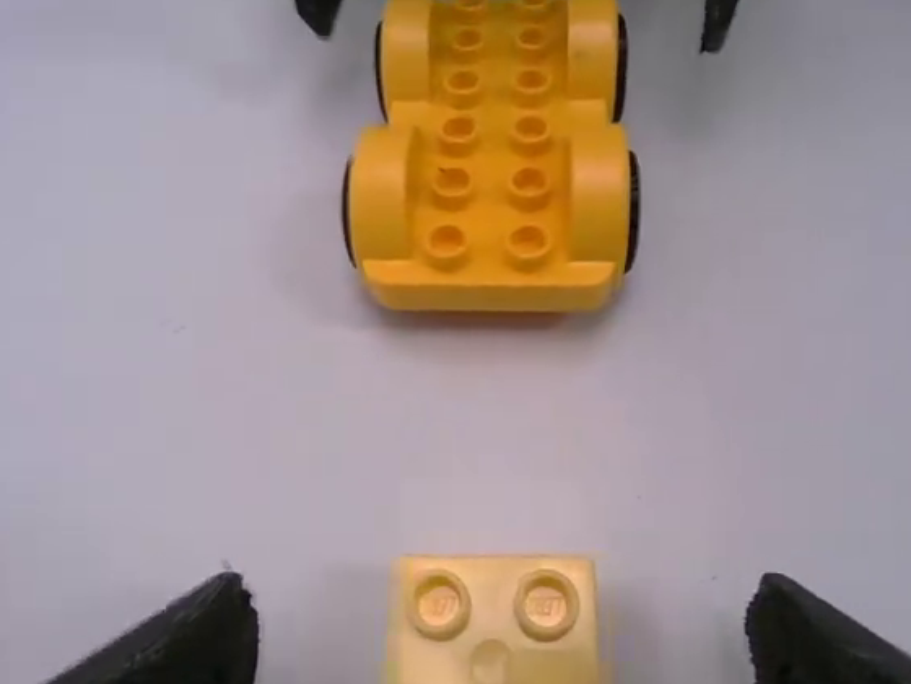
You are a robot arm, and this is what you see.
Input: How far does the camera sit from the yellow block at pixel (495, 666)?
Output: 0.093 m.
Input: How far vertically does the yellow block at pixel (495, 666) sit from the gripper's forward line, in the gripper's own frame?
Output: 0.006 m down.
